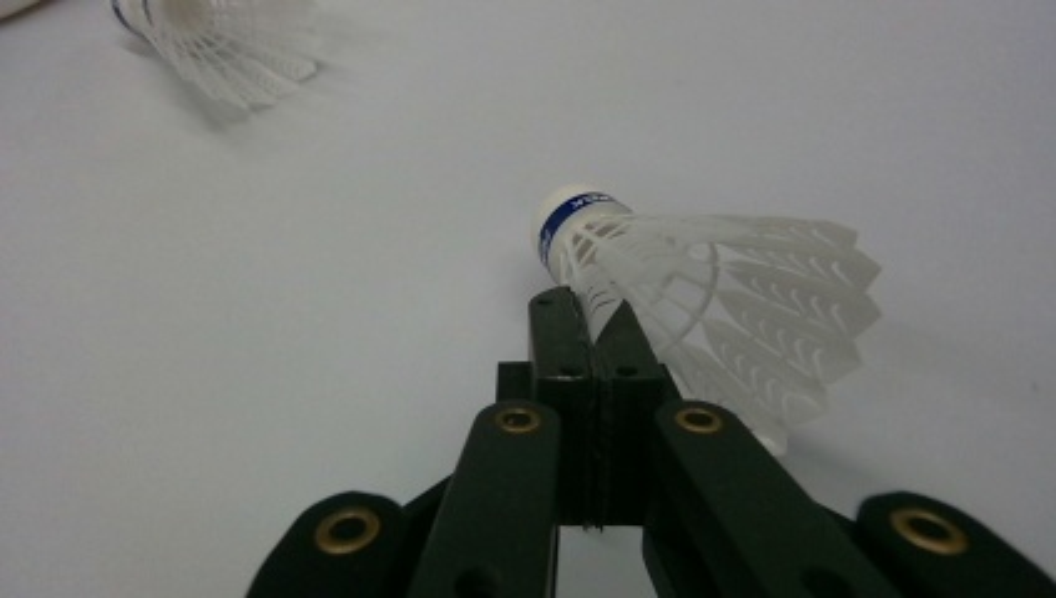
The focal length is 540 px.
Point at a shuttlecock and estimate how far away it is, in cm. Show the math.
Position in the image: (698, 310)
Edge pixels: (578, 190), (855, 368)
Span in the image = sqrt((855 - 578)**2 + (368 - 190)**2) = 329 px
Actual span ~ 7.9 cm
Distance = focal length * actual span / span in the image = 540 * 7.9 / 329 = 13.0 cm
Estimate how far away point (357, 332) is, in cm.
15.9
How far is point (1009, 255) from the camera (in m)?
0.16
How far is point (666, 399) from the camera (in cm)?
7.8
